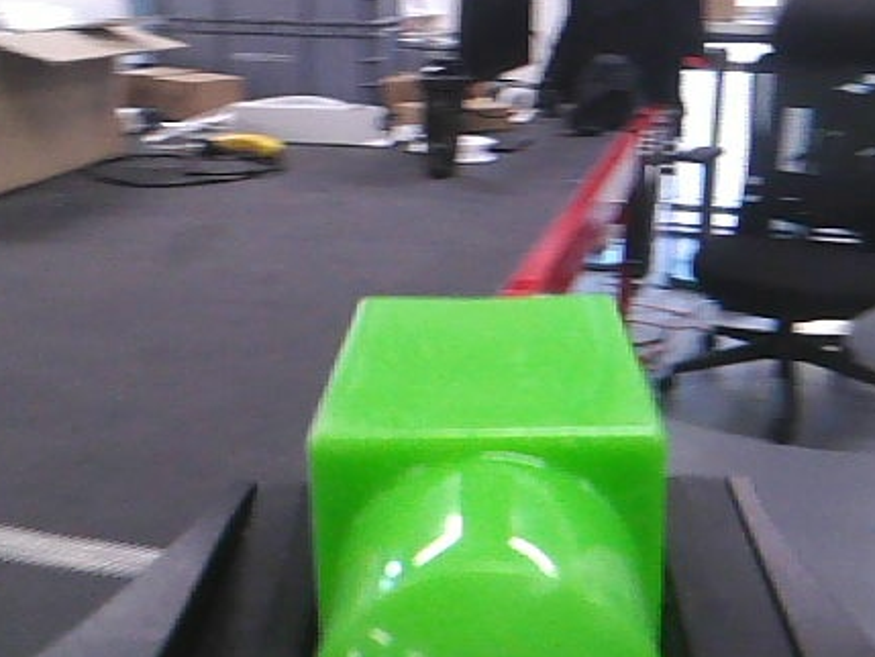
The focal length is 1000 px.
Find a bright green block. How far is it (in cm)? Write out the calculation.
Pixel: (488, 431)
Edges: (317, 544), (661, 544)
Size in the image = 661 - 317 = 344 px
Real size: about 3.1 cm
Distance from the camera = focal length * real size / size in the image = 1000 * 3.1 / 344 = 9.0 cm
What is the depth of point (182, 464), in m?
0.705
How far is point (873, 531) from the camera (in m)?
2.672
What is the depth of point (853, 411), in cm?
337.0
